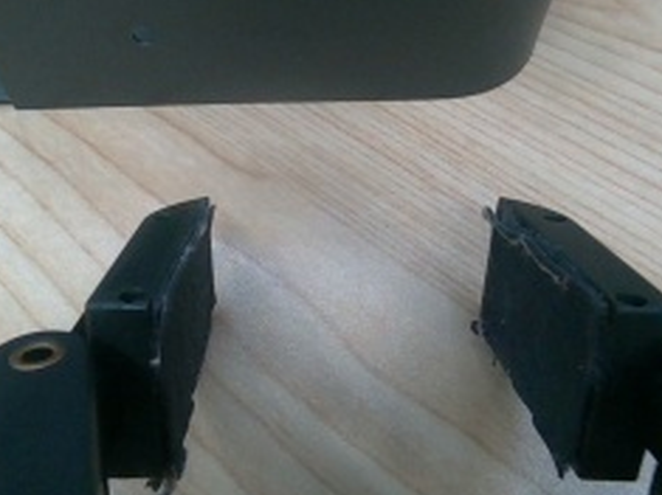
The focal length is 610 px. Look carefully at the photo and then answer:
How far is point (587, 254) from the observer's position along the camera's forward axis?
3.00 inches

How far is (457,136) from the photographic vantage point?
0.130 m

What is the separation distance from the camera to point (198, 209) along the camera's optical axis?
0.289ft

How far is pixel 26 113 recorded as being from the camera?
0.419 feet

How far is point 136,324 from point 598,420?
0.166ft

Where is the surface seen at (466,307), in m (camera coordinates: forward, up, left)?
(0.112, -0.011, -0.024)

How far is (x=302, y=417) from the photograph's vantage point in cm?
10.1

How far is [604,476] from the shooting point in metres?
0.072

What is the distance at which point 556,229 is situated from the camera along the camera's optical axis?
3.26 inches

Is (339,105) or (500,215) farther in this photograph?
(339,105)

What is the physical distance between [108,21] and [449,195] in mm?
73

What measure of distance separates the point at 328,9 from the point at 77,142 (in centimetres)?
5.9

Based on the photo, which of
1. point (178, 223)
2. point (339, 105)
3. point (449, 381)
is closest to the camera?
point (178, 223)

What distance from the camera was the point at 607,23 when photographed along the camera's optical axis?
0.488ft

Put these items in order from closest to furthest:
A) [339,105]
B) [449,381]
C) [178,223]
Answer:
[178,223], [449,381], [339,105]

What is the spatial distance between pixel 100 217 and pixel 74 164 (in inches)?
0.58

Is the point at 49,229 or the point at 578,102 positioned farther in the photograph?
the point at 578,102

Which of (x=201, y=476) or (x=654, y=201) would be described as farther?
(x=654, y=201)

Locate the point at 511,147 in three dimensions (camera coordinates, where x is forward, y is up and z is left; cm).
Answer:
(13.0, 2.1, -3.7)

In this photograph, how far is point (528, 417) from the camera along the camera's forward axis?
103 mm

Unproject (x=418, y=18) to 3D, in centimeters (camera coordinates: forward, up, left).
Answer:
(11.4, 4.3, -1.6)

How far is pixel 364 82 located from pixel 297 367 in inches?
2.42

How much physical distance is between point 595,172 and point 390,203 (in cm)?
4.3
